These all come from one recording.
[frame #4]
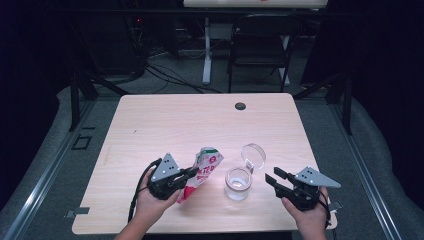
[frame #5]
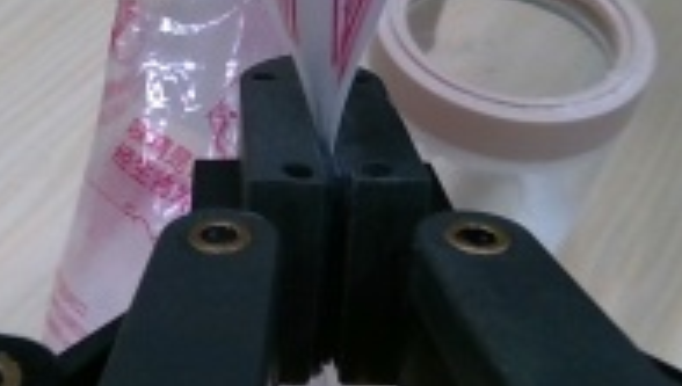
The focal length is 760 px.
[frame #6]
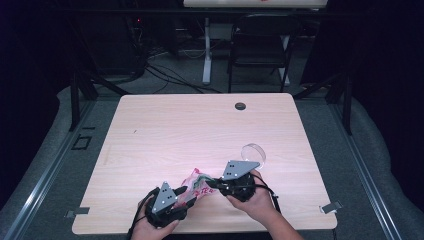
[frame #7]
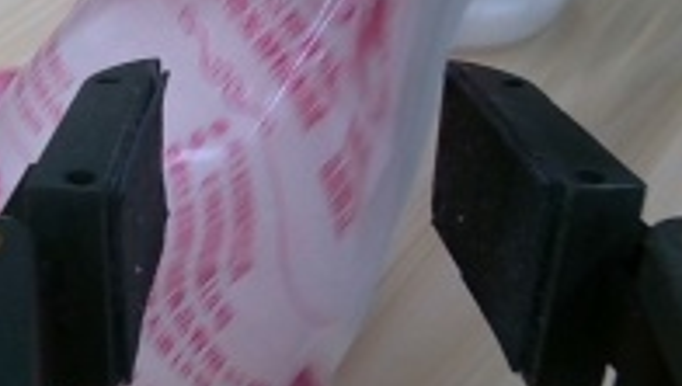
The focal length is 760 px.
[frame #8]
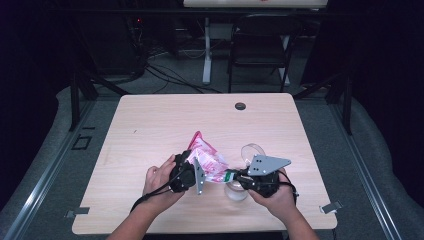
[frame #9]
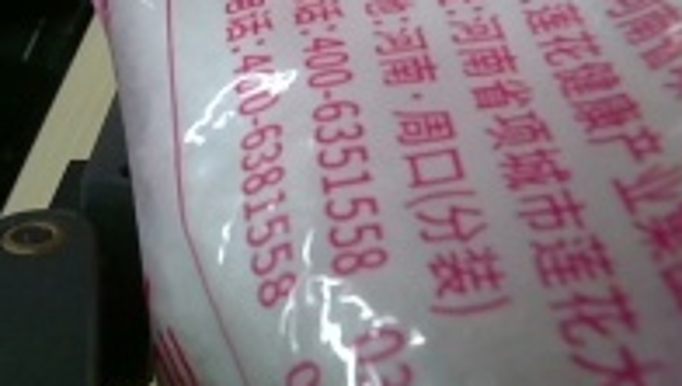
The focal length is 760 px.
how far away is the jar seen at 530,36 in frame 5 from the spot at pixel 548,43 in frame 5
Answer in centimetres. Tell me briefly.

About 0.6 centimeters, straight-line.

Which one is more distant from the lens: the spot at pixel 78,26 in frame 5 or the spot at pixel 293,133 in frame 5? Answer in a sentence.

It would be the spot at pixel 78,26 in frame 5.

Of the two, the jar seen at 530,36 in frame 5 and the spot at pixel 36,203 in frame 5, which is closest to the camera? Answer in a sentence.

The nearer one is the jar seen at 530,36 in frame 5.

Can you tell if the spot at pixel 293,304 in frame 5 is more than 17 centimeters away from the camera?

No.

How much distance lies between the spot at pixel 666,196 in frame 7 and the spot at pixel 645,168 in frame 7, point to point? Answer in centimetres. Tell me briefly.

approx 1.0 centimeters

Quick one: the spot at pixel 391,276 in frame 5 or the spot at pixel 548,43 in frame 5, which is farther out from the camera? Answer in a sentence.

The spot at pixel 548,43 in frame 5 is further.

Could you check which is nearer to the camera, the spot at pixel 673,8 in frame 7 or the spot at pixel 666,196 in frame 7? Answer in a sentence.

The closer one is the spot at pixel 666,196 in frame 7.

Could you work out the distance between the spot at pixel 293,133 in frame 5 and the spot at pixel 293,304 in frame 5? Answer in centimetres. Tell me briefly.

approx 2.1 centimeters

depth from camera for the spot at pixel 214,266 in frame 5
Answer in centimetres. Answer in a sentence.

I'd say 7.1 centimeters.

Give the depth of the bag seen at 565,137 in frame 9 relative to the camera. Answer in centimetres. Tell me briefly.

Roughly 6.8 centimeters from the viewpoint.

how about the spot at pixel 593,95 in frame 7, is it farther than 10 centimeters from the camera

Yes.

